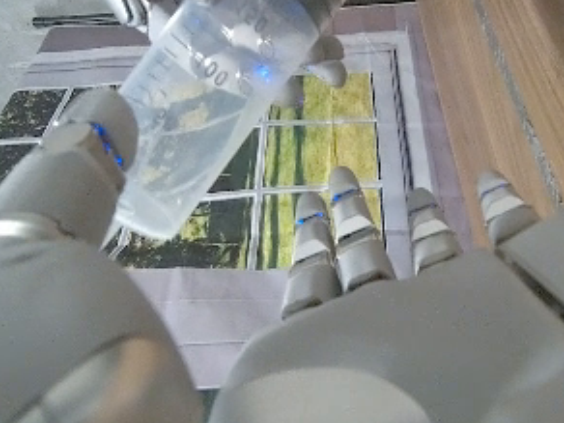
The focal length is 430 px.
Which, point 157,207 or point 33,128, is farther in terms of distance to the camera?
point 33,128

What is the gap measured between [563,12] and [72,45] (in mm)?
959

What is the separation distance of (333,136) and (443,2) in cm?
26.6

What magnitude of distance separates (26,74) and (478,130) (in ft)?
2.854

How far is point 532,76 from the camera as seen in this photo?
345 mm

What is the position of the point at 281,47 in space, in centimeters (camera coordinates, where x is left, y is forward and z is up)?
(-0.1, 16.7, 5.9)

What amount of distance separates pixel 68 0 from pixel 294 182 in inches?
27.14

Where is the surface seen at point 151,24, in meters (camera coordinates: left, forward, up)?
(0.064, 0.229, 0.088)

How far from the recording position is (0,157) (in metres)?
0.821

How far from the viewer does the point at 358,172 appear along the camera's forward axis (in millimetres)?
677

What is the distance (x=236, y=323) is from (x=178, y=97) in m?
0.451

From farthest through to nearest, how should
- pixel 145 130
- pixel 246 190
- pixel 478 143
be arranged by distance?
pixel 246 190
pixel 478 143
pixel 145 130

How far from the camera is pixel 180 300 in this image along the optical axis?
2.019ft

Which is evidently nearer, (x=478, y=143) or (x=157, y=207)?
(x=157, y=207)

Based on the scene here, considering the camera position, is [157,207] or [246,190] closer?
[157,207]

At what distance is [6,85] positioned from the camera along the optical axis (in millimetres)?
1231

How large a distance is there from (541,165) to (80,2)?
39.79 inches

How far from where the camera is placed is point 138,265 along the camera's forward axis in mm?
658

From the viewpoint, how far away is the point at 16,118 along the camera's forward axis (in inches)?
34.26

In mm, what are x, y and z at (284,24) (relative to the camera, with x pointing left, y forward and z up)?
(-2, 163, 66)

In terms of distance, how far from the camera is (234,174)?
72.1cm

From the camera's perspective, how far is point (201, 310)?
0.602 metres

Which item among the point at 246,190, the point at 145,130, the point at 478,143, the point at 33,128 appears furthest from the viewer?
the point at 33,128
